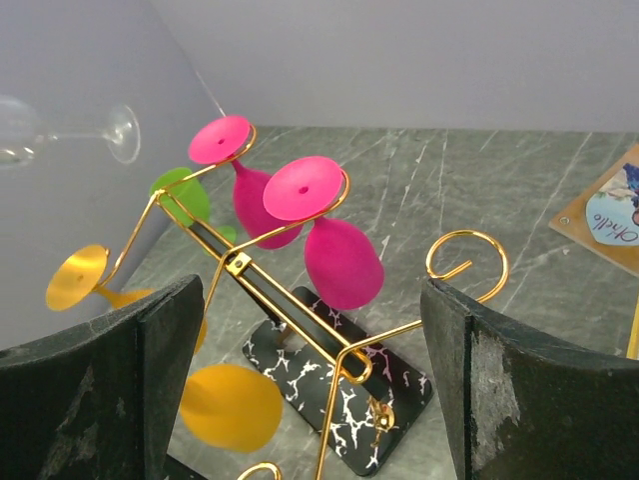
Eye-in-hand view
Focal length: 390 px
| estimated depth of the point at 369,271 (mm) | 427 |
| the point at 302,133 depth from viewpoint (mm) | 924 |
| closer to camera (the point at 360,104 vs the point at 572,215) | point at 572,215 |
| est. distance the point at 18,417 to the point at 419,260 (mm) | 588 |
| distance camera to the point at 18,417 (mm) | 62 |
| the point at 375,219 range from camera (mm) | 695 |
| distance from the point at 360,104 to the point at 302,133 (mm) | 170 |
